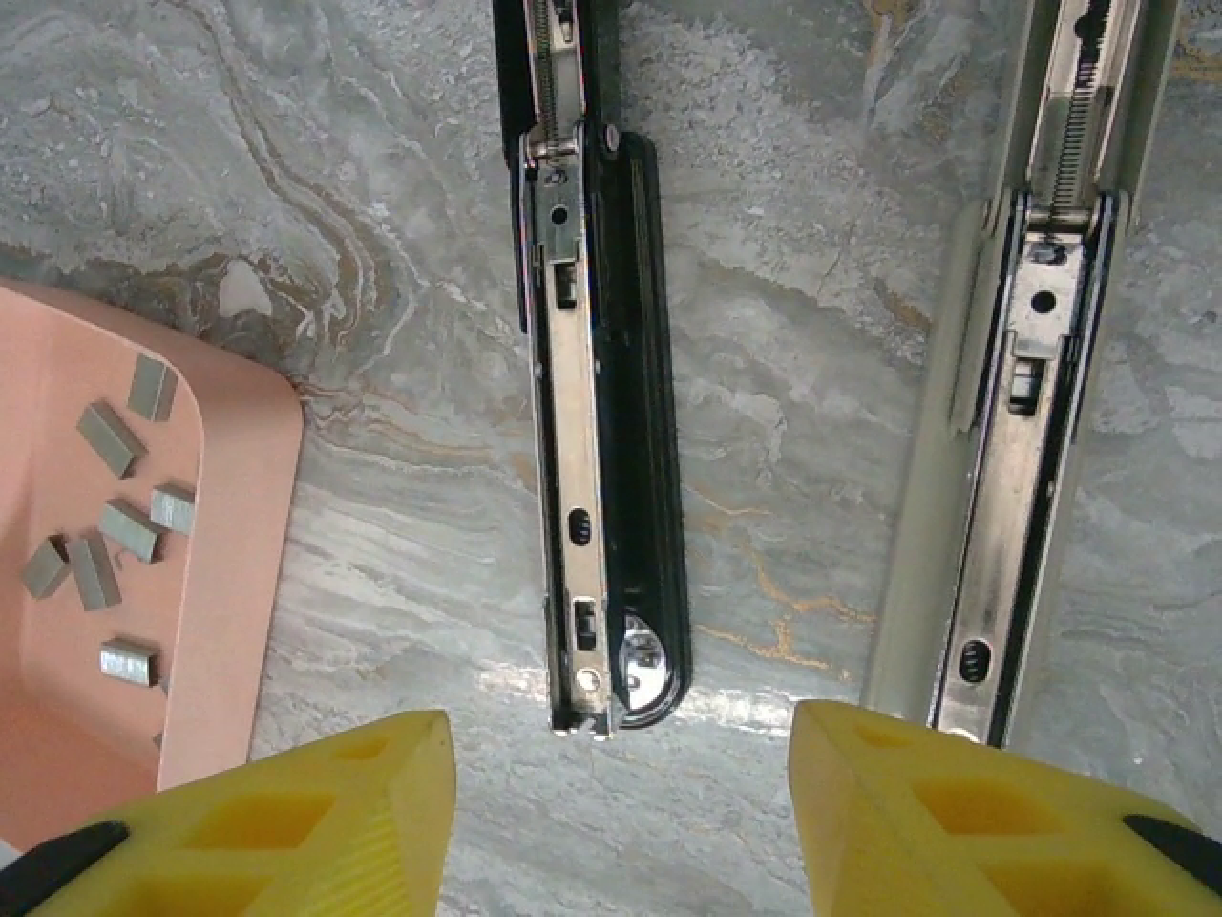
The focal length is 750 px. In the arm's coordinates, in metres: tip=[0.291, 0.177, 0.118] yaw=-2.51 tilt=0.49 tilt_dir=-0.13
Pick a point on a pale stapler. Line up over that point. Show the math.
Pale stapler: at (1022, 383)
Where the gripper would land: (766, 555)
Gap right in the picture ≈ 0.053 m
Gap up in the picture ≈ 0.044 m
Picture right, in the arm's axes = (cos(yaw), sin(yaw)) = (cos(-2.51), sin(-2.51)) = (-0.807, -0.590)
Picture up, in the arm's axes = (-sin(yaw), cos(yaw)) = (0.590, -0.807)
Move = gap right * picture right + gap up * picture up = 0.053 * (-0.807, -0.590) + 0.044 * (0.590, -0.807) = (-0.017, -0.067) m
New position = tip + move = (0.291, 0.177) + (-0.017, -0.067) = (0.274, 0.110) m
Length of the move = sqrt((-0.017)^2 + (-0.067)^2) = 0.069 m
Lined up already (within 0.02 m)? 0.069 >= 0.02, so no
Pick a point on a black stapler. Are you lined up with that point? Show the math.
Black stapler: at (596, 440)
Where the gripper would land: (766, 555)
Gap right in the picture ≈ -0.033 m
Gap up in the picture ≈ 0.031 m
Picture right, in the arm's axes = (cos(yaw), sin(yaw)) = (cos(-2.51), sin(-2.51)) = (-0.807, -0.590)
Picture up, in the arm's axes = (-sin(yaw), cos(yaw)) = (0.590, -0.807)
Move = gap right * picture right + gap up * picture up = -0.033 * (-0.807, -0.590) + 0.031 * (0.590, -0.807) = (0.045, -0.006) m
New position = tip + move = (0.291, 0.177) + (0.045, -0.006) = (0.336, 0.171) m
Length of the move = sqrt(0.045^2 + (-0.006)^2) = 0.045 m
Lined up (within 0.02 m)? 0.045 >= 0.02, so no
